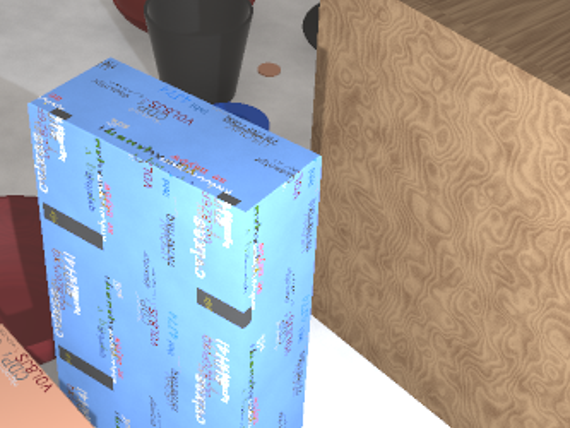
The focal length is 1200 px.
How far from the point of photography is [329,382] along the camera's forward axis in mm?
775

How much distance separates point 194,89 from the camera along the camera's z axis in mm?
996

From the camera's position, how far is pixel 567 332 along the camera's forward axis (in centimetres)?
63.1

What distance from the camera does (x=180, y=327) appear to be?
62.7cm

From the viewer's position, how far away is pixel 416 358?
0.747m

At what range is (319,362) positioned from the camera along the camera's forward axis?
789 millimetres

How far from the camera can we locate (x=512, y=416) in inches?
27.37

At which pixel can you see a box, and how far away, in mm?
[178,276], 605 mm

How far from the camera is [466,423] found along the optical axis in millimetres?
733
